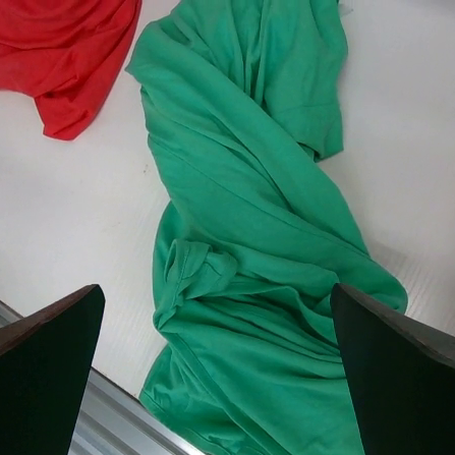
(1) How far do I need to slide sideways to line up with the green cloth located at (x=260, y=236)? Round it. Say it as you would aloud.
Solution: Three centimetres to the right.
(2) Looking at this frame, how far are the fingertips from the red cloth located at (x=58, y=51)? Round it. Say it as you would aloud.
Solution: Thirty-nine centimetres.
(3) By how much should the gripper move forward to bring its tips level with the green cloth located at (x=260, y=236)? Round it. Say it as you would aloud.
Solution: Thirteen centimetres.
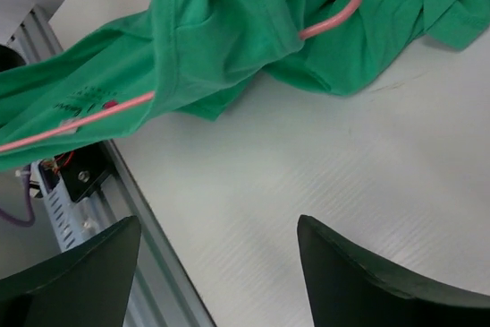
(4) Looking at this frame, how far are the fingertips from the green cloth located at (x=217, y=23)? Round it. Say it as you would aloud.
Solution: Ten centimetres.
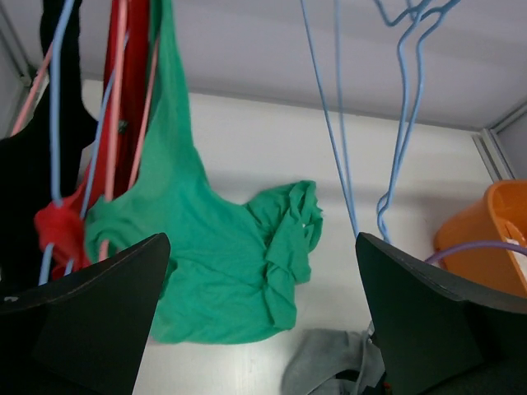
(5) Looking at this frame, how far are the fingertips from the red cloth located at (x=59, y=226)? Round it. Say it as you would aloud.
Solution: Fourteen centimetres.
